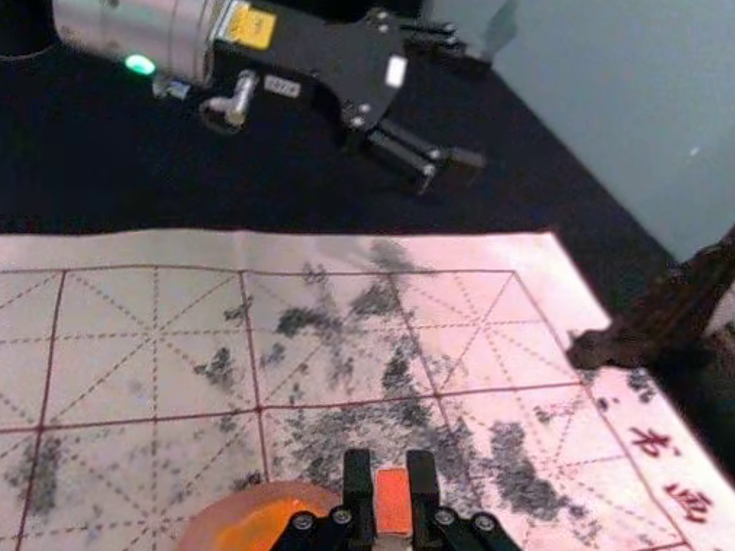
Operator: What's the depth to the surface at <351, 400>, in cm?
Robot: Approximately 30.3 cm
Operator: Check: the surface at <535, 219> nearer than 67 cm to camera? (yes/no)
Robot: Yes
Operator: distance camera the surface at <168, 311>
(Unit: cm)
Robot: Approximately 31.9 cm
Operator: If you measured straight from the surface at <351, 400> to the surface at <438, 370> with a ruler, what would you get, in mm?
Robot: Approximately 58 mm
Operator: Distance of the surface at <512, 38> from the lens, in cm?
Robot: Approximately 68.6 cm
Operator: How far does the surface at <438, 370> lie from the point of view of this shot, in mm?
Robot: Approximately 331 mm
